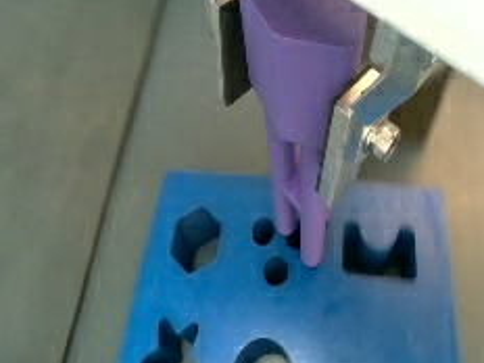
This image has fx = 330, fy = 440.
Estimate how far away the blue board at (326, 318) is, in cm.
23.3
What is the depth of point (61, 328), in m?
0.293
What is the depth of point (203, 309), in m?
0.240
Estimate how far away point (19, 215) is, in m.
0.290
